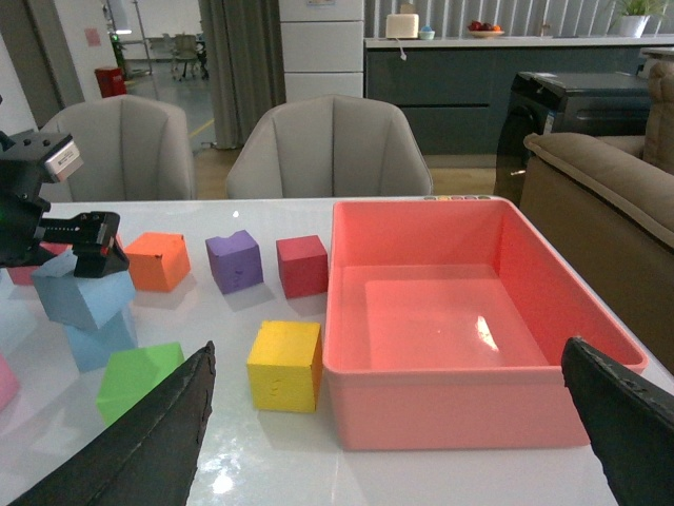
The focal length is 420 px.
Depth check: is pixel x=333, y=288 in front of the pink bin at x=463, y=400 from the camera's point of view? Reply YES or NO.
NO
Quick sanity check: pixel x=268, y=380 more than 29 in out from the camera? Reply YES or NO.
NO
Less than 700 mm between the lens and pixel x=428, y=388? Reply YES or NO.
YES
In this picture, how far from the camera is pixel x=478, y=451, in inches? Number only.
14.4
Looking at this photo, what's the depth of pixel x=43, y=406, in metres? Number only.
0.417
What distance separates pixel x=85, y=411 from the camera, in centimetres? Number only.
41.1
